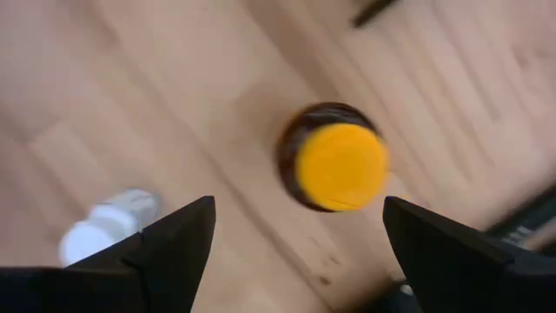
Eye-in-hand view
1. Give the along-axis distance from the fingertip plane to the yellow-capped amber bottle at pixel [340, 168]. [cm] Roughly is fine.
about 4 cm
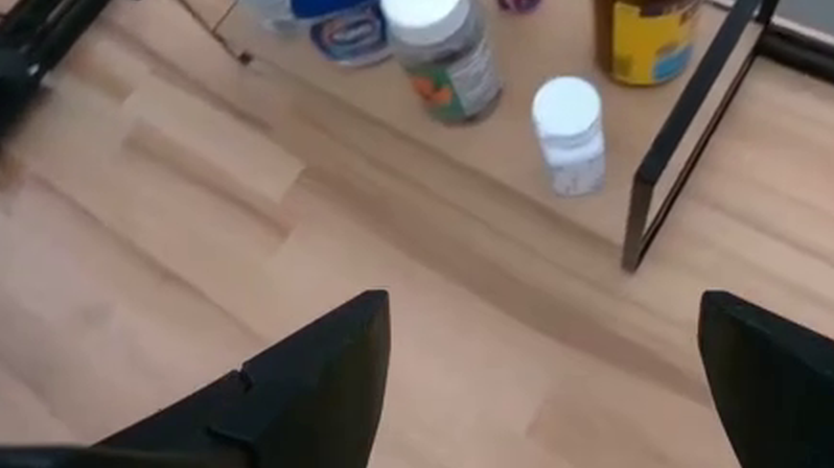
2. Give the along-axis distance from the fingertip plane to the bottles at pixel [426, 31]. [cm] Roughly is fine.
about 28 cm
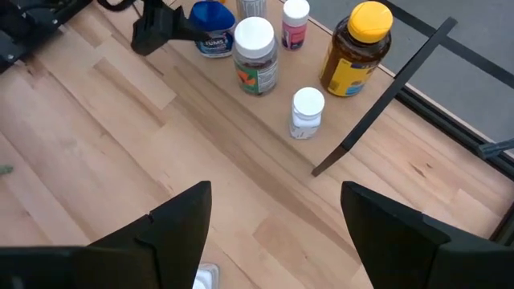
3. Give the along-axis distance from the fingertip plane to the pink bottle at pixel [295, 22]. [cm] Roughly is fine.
about 33 cm
